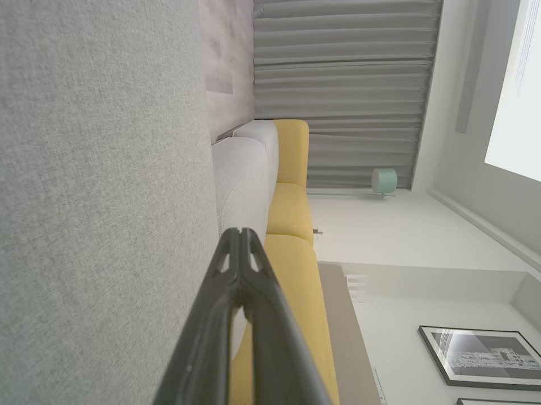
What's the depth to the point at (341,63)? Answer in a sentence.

I'd estimate 3.41 m.

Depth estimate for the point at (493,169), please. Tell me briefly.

About 2.81 m.

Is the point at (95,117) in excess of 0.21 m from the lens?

no

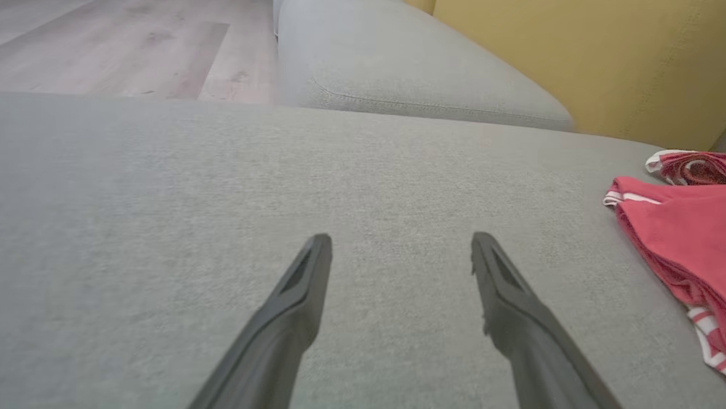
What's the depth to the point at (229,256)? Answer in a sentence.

I'd estimate 0.19 m.

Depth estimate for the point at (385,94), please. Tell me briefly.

About 0.56 m.

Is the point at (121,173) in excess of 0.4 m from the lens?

no

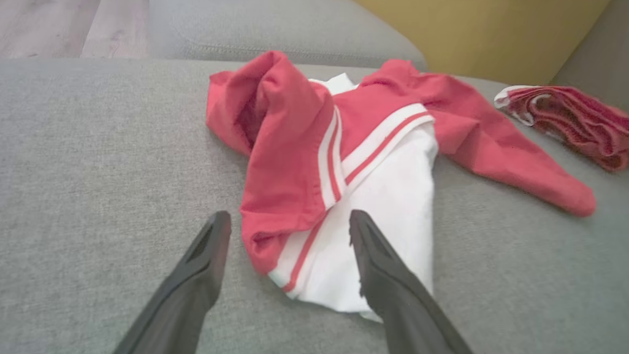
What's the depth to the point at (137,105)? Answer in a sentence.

I'd estimate 0.22 m.

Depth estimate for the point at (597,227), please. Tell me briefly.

About 0.25 m.

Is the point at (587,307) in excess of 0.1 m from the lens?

yes

